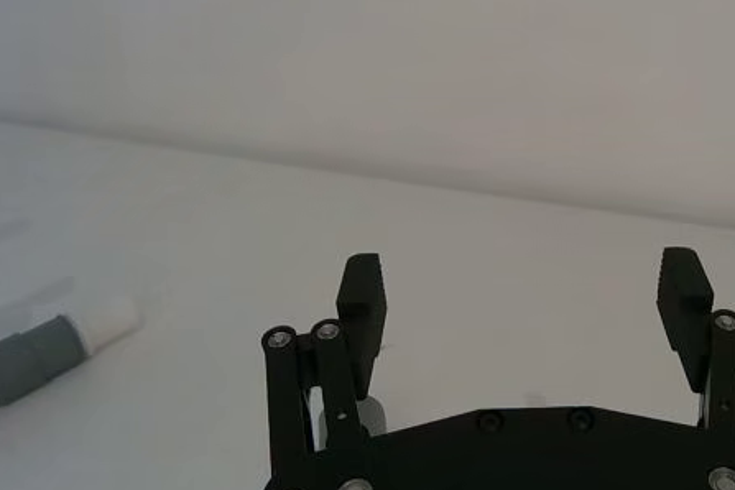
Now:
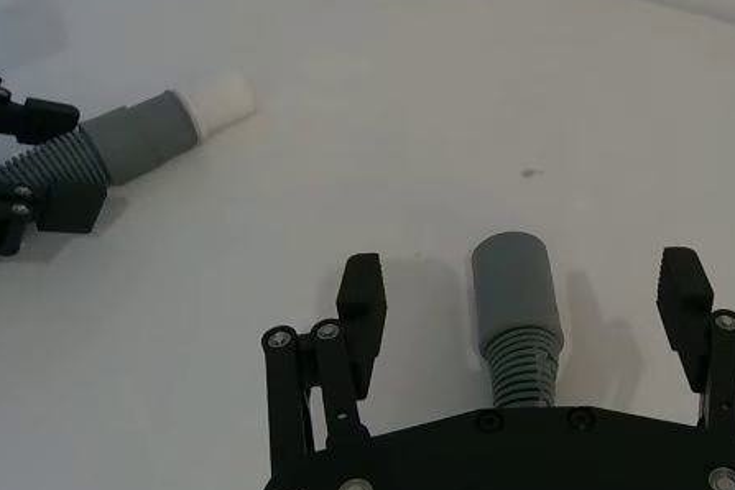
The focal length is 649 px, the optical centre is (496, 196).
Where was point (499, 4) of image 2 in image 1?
[360, 214]
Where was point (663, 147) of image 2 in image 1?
[496, 316]
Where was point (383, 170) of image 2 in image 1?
[254, 363]
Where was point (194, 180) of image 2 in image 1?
[79, 392]
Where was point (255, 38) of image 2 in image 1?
[146, 264]
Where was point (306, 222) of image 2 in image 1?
[181, 417]
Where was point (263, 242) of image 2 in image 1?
[140, 440]
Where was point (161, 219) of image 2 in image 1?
[44, 431]
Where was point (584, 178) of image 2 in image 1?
[429, 350]
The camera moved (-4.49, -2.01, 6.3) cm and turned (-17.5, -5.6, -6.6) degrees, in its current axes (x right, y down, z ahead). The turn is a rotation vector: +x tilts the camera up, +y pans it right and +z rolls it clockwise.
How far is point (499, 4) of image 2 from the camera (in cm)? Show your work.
Match in image 1: (360, 214)
Lens distortion: small
With the camera's turn undone = (360, 214) rotated by (17.5, 5.6, 6.6) degrees = (432, 0)
Shift in x = 432 - 499 = -67 px
Pixels from centre = 432 - 496 = -64 px
Depth = (focal length · move right - pixels from centre · move ahead) / shift = (649 · (-4.49) - (-64) · 6.3) / (-67) = (-2914.01 - (-403.2)) / (-67) = -2510.81 / (-67) = 37.5 cm
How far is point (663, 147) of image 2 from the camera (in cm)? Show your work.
Match in image 1: (496, 316)
Lens distortion: small
With the camera's turn undone = (496, 316) rotated by (17.5, 5.6, 6.6) degrees = (557, 119)
Shift in x = 557 - 663 = -106 px
Pixels from centre = 557 - 496 = 61 px
Depth = (focal length · move right - pixels from centre · move ahead) / shift = (649 · (-4.49) - 61 · 6.3) / (-106) = (-2914.01 - 384.3) / (-106) = -3298.31 / (-106) = 31.1 cm
